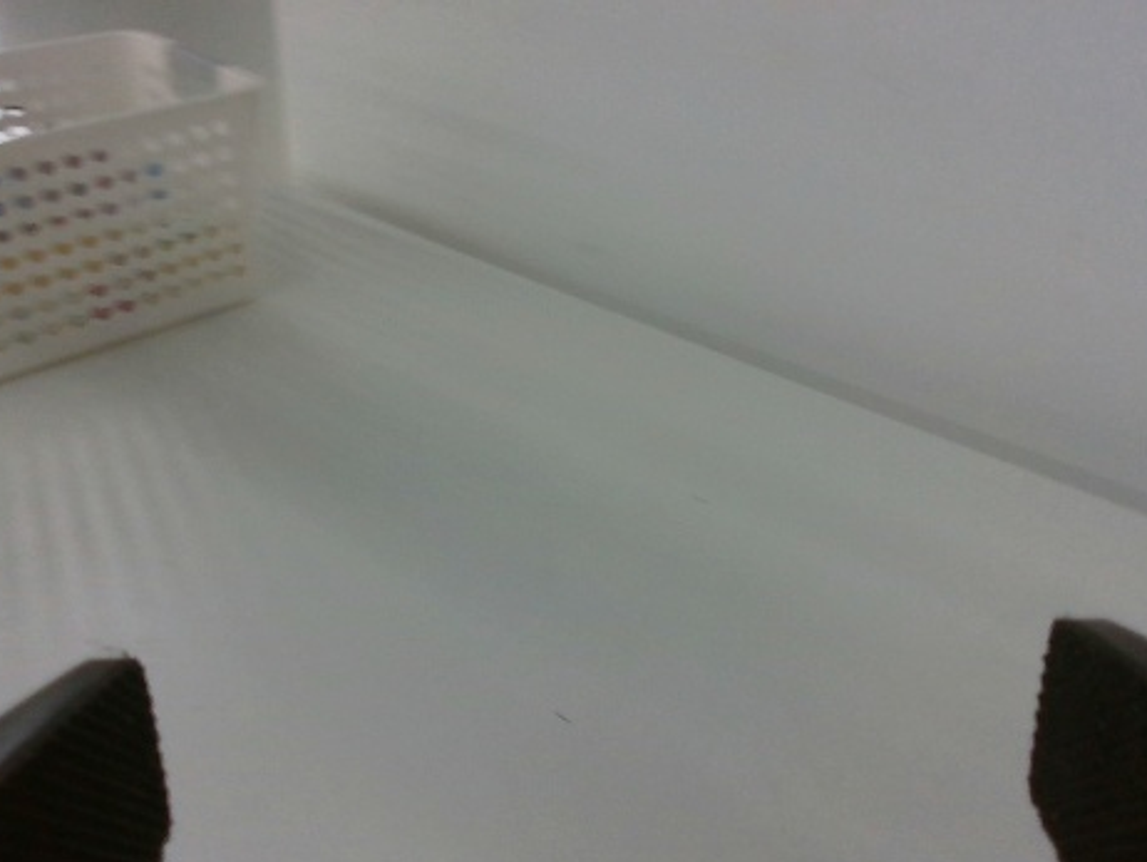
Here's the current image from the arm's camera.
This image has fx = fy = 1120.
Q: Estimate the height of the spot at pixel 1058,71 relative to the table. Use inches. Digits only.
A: 7.5
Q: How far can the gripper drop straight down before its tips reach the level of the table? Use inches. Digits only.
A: 9.5
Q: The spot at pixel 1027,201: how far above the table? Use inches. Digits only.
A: 4.9
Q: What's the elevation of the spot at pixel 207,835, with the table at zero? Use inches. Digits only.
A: 0.0
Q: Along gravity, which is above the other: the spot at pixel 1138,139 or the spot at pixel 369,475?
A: spot at pixel 1138,139
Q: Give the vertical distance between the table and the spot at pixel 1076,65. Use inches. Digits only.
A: 7.6
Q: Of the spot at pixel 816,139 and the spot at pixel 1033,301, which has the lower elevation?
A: spot at pixel 1033,301
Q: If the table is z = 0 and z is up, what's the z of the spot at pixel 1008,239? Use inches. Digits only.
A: 4.0
